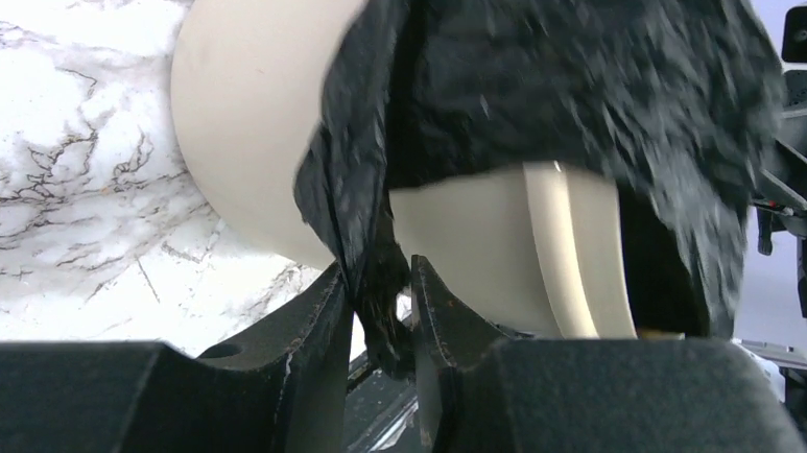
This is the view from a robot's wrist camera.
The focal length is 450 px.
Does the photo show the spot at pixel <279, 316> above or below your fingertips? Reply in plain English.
In the photo, the spot at pixel <279, 316> is below the fingertips.
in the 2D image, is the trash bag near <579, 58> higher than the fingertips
Yes.
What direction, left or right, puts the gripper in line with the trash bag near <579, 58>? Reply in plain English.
The trash bag near <579, 58> is positioned to the gripper's right.
